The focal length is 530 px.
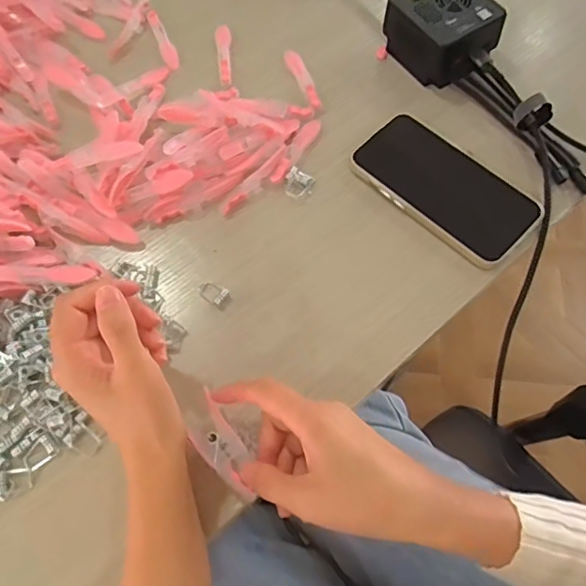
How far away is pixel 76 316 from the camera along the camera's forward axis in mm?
294

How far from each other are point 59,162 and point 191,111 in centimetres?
11.4

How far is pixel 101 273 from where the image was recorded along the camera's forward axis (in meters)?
0.400

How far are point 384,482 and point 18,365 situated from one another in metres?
0.255

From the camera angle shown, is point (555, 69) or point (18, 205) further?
point (555, 69)

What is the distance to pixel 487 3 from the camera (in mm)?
438

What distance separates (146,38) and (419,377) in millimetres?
771

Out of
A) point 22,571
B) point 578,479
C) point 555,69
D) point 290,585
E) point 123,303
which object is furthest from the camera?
point 578,479

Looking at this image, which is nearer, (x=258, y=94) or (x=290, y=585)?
(x=290, y=585)

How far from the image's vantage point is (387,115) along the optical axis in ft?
1.497

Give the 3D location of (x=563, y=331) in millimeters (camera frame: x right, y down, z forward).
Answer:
(598, 86, 1165)

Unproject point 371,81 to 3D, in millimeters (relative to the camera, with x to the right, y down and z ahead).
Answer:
(71, -192, 479)

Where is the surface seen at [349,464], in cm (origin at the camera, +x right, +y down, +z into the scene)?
(3.1, 9.3, 28.5)

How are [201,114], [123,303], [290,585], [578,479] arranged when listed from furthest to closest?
[578,479], [201,114], [290,585], [123,303]

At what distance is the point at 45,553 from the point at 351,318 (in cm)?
25.1

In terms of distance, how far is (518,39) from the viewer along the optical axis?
22.22 inches

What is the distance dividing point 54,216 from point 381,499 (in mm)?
315

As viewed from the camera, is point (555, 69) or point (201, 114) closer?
point (201, 114)

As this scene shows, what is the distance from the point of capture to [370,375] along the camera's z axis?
37.1cm

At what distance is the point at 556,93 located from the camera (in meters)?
0.548

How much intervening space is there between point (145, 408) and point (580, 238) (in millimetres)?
1207

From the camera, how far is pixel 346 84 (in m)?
0.479

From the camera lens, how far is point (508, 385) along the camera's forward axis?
1.096 metres
